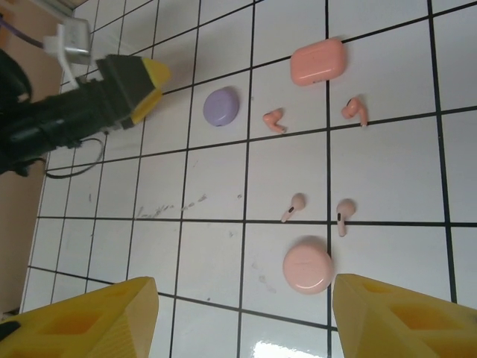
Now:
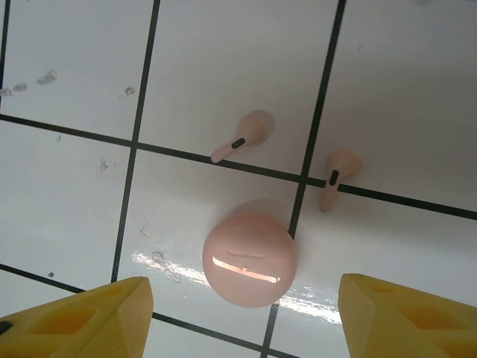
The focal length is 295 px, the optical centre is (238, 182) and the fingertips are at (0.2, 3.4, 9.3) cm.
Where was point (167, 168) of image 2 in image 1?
[261, 229]
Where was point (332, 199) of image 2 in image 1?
[343, 229]
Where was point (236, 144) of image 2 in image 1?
[290, 210]
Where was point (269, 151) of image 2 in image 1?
[308, 211]
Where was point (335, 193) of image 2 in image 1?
[343, 225]
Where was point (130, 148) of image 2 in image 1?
[242, 223]
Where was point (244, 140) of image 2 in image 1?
[293, 208]
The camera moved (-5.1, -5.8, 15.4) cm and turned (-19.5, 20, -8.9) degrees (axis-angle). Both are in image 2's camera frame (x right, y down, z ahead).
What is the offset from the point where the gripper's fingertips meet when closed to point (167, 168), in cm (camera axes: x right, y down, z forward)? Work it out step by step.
Same point in image 1: (261, 229)
Lens distortion: small
With the camera's turn undone = (261, 229) rotated by (19.5, -20, 8.9) degrees = (155, 122)
Disparity in y = 122 - 168 = -46 px
Pixels from centre = 122 - 182 = -60 px
Depth = (focal length * move down - pixels from centre * move ahead) / disparity = (295 * (-5.8) - (-60) * 15.4) / (-46) = (-1711 - (-924)) / (-46) = -787 / (-46) = 17.1 cm
Right of the camera = (x - centre x) * depth / focal length = (167 - 238) * 17.1 / 295 = -4.1 cm
Down from the camera = (y - centre y) * depth / focal length = (168 - 182) * 17.1 / 295 = -0.8 cm
Offset = (right, down, depth) - fingertips = (-4.1, -0.8, 17.1) - (0.2, 3.4, 9.3) = (-4.3, -4.2, 7.8) cm
Would closing now pinch that exact spot? no
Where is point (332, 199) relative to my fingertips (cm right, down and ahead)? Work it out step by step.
Same point in image 1: (343, 229)
Lens distortion: small
With the camera's turn undone = (343, 229) rotated by (19.5, -20, 8.9) degrees = (235, 134)
Disparity in x = 235 - 332 = -97 px
Pixels from centre = 235 - 238 = -3 px
Depth = (focal length * move right - pixels from centre * move ahead) / disparity = (295 * (-5.1) - (-3) * 15.4) / (-97) = (-1504.5 - (-46.2)) / (-97) = -1458.3 / (-97) = 15.0 cm
Right of the camera = (x - centre x) * depth / focal length = (332 - 238) * 15.0 / 295 = 4.8 cm
Down from the camera = (y - centre y) * depth / focal length = (199 - 182) * 15.0 / 295 = 0.9 cm
Offset = (right, down, depth) - fingertips = (4.8, 0.9, 15.0) - (0.2, 3.4, 9.3) = (4.6, -2.5, 5.7) cm
Would closing now pinch that exact spot? no
